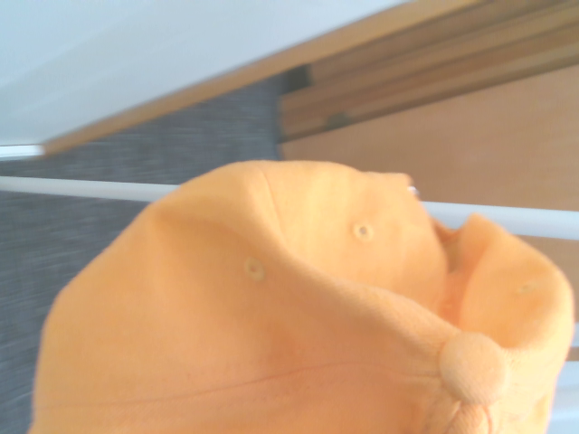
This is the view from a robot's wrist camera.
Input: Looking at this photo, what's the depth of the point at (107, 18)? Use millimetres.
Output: Around 610 millimetres.
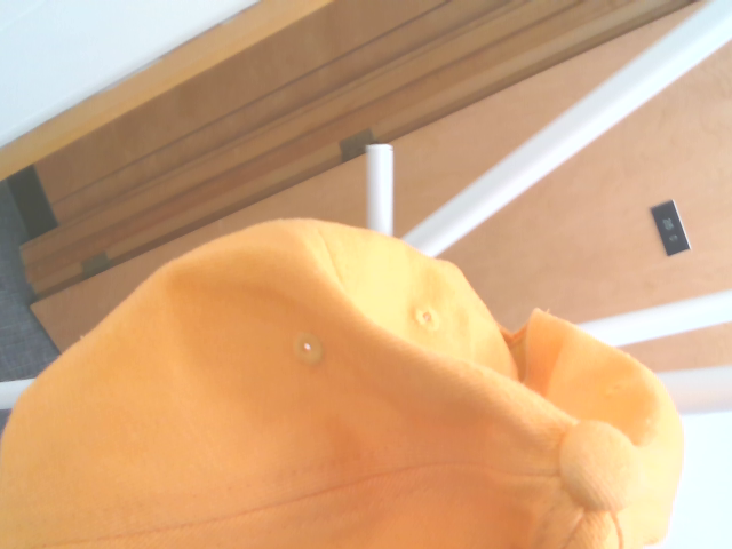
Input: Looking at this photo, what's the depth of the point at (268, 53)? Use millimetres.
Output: Around 1770 millimetres.
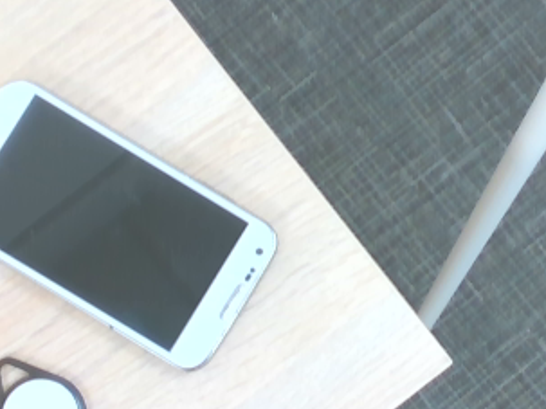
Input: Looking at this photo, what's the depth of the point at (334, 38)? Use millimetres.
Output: Around 1229 millimetres.
